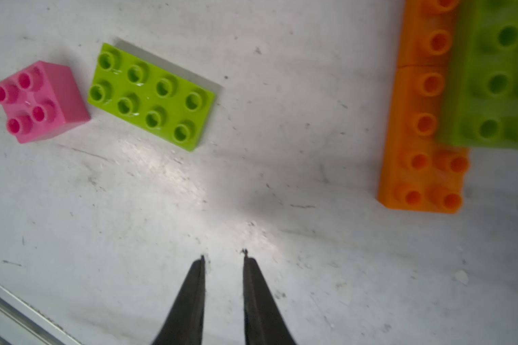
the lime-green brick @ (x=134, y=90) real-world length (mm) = 63
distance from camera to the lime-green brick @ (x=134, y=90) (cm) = 12.0
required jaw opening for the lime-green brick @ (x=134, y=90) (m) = 0.031
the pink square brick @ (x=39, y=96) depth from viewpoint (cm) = 11.7
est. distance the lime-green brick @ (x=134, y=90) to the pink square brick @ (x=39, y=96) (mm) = 48
